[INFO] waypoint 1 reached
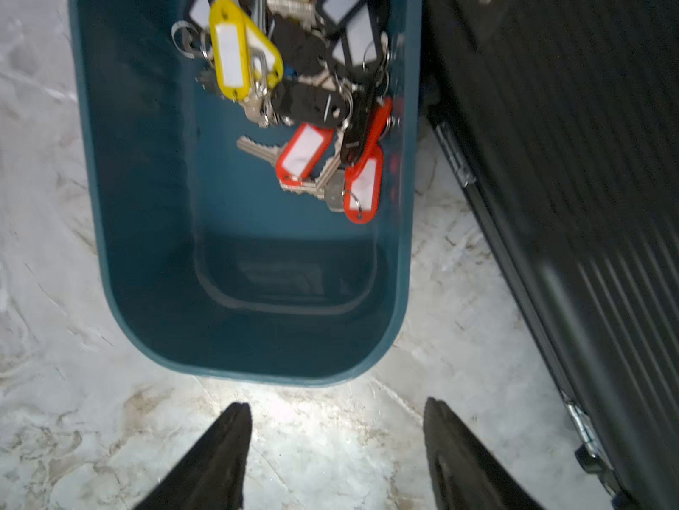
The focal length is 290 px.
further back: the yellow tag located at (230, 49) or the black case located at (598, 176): yellow tag
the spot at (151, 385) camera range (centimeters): 24.5
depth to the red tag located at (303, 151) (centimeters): 18.9
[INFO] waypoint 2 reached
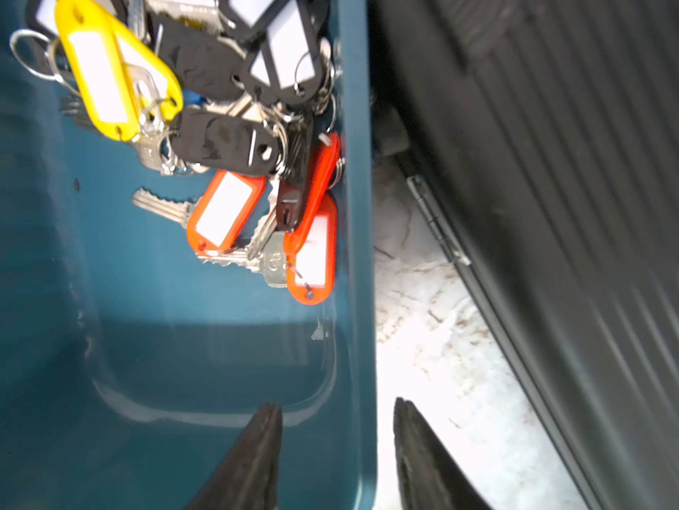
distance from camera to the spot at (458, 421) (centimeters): 14.6
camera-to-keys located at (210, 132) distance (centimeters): 12.1
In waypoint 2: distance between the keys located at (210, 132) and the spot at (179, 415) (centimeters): 13.9
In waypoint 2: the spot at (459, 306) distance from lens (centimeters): 13.6
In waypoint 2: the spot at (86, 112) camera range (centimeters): 13.3
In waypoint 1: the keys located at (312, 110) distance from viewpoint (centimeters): 18.2
